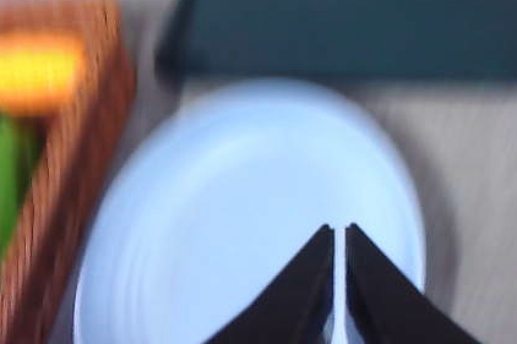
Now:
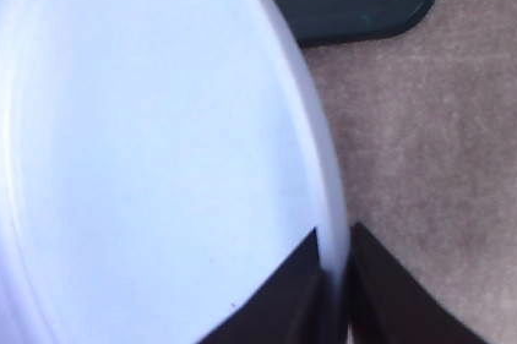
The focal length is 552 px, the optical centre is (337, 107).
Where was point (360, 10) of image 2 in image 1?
[485, 63]
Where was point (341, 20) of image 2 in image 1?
[466, 69]
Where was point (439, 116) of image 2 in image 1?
out of view
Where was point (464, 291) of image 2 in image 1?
out of view
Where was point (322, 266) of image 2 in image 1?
on the gripper
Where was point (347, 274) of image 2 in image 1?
on the gripper
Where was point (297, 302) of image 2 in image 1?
on the gripper
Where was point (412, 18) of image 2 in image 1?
out of view
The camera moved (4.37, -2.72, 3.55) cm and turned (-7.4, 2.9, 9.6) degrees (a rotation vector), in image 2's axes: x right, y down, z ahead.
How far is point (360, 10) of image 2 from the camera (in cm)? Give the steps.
Same point in image 1: (485, 63)
Lens distortion: small
With the camera's turn undone = (485, 63) rotated by (7.4, -2.9, -9.6) degrees = (443, -31)
Shift in x = 443 - 360 = 83 px
Pixels from centre = 443 - 337 = 106 px
Depth = (focal length * move right - pixels from centre * move ahead) / shift = (552 * 4.37 - 106 * 3.55) / 83 = (2412.24 - 376.3) / 83 = 2035.94 / 83 = 24.5 cm
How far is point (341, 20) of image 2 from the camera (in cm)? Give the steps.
Same point in image 1: (466, 69)
Lens distortion: small
With the camera's turn undone = (466, 69) rotated by (7.4, -2.9, -9.6) degrees = (425, -22)
Shift in x = 425 - 341 = 84 px
Pixels from centre = 425 - 337 = 88 px
Depth = (focal length * move right - pixels from centre * move ahead) / shift = (552 * 4.37 - 88 * 3.55) / 84 = (2412.24 - 312.4) / 84 = 2099.84 / 84 = 25.0 cm
